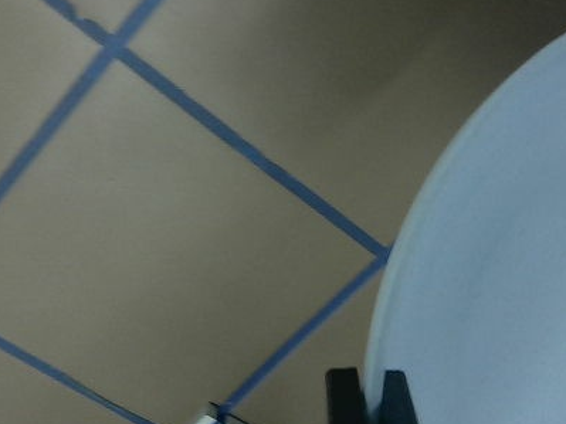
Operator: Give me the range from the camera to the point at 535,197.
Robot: 191 mm
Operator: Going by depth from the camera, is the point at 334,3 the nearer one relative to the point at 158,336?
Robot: Yes
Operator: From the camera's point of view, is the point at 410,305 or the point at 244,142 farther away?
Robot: The point at 244,142
